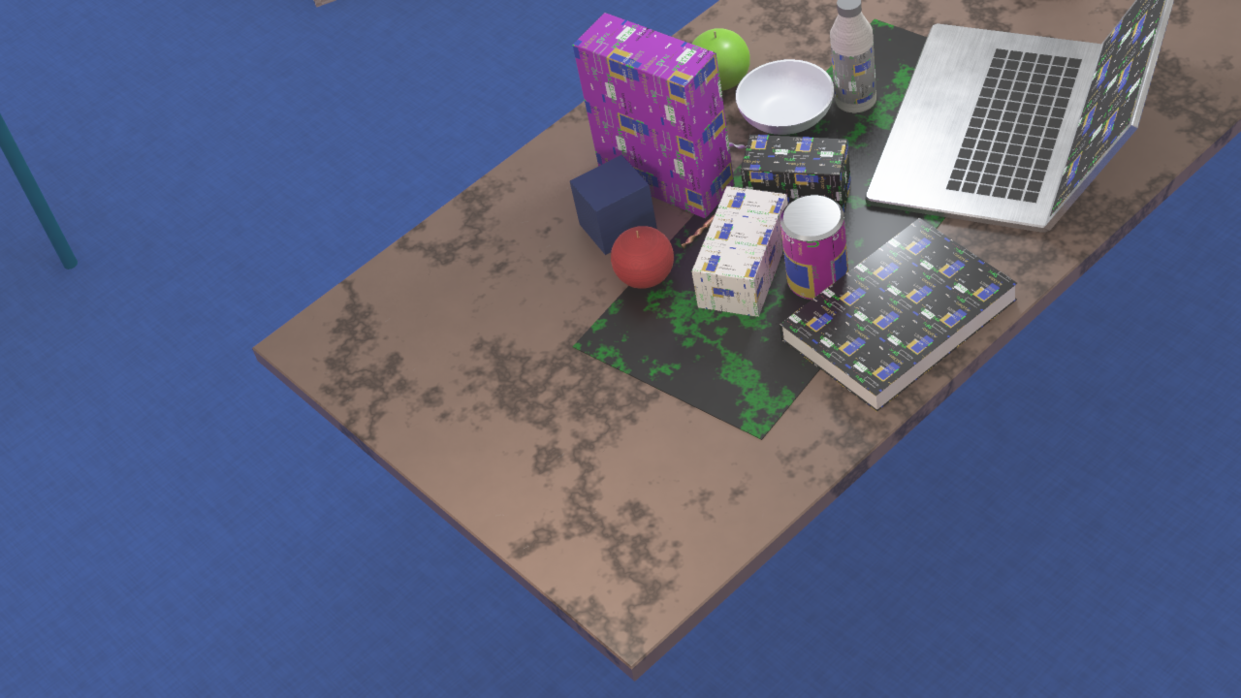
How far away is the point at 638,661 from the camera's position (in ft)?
6.616

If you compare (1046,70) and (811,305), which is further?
(1046,70)

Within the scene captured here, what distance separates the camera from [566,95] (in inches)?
153.12

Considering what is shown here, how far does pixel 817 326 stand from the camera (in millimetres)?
2238

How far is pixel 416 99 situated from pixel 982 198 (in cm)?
183.9

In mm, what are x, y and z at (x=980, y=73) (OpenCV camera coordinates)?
(465, -356, 2499)

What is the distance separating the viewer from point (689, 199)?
7.898 ft

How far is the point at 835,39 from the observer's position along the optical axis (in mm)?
2426

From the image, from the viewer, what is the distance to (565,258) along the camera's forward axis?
2411 millimetres

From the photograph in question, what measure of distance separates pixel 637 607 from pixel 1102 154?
0.740 metres

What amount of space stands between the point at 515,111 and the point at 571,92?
0.119m

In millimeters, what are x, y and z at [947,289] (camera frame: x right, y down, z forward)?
(380, -69, 2245)

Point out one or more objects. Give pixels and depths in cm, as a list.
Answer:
- bottle (852, 58): 243.3 cm
- book (898, 313): 223.2 cm

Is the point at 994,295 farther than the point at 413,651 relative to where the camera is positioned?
No

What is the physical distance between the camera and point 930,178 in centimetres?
238.9

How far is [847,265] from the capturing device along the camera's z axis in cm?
229.5

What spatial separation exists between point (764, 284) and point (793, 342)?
89mm

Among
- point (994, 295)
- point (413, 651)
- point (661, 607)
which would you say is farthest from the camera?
point (413, 651)
